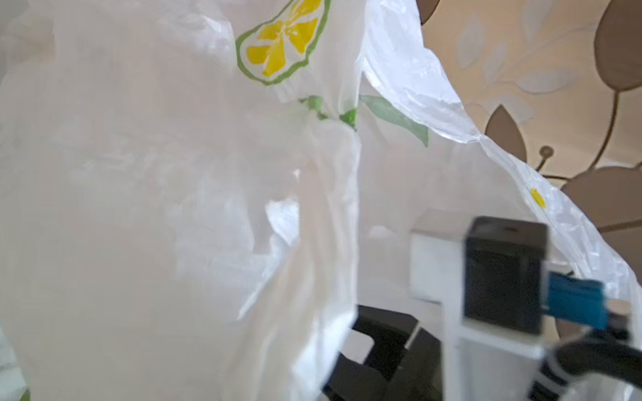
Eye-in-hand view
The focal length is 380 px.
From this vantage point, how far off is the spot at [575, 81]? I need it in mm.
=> roughly 582 mm
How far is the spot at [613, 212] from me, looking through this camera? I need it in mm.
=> roughly 587 mm
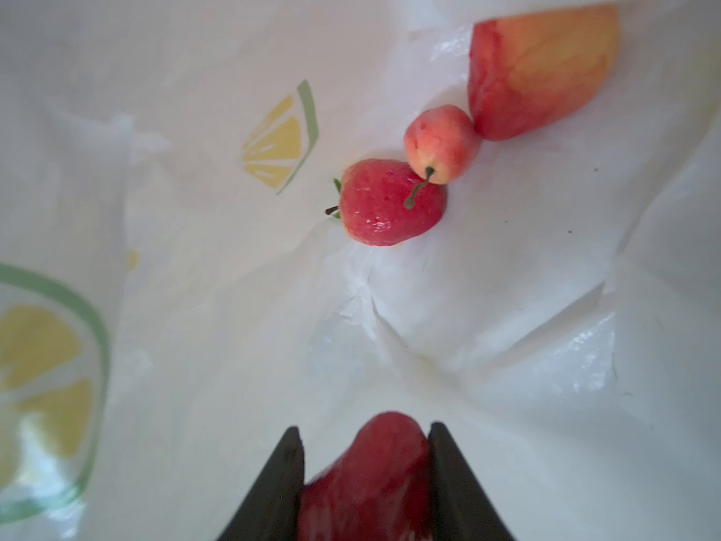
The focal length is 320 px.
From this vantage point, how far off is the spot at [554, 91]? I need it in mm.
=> roughly 137 mm
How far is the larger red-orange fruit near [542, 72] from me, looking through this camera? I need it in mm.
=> roughly 135 mm
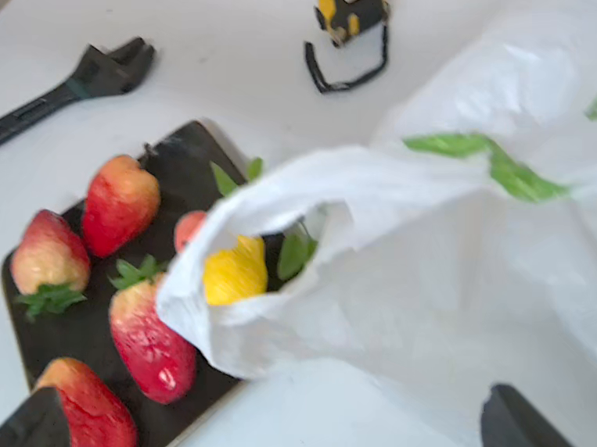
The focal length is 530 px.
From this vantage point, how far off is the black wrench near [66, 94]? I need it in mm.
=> roughly 517 mm
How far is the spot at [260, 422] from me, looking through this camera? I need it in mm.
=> roughly 371 mm
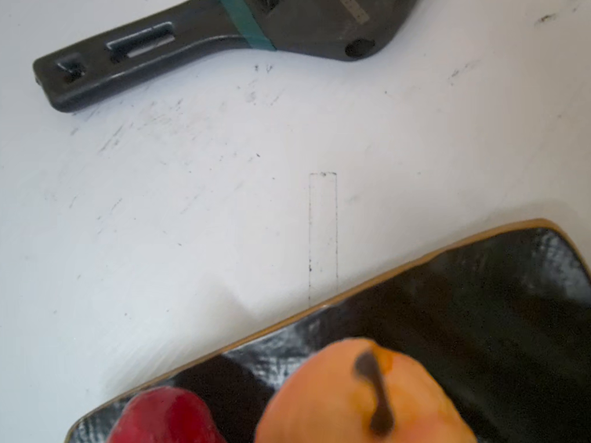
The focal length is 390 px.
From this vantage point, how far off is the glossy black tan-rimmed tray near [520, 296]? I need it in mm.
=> roughly 116 mm
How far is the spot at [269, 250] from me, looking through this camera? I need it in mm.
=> roughly 173 mm
